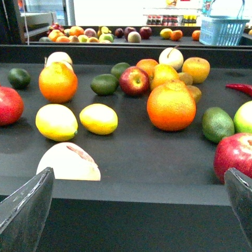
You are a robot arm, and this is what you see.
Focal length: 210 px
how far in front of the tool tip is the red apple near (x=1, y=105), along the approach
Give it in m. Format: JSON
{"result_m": 0.309}
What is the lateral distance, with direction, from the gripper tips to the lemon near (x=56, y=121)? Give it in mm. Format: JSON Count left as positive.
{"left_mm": 125}
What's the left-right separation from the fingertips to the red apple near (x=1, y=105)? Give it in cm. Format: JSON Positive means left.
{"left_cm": 24.9}
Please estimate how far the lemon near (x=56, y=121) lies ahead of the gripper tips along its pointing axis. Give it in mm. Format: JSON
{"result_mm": 259}
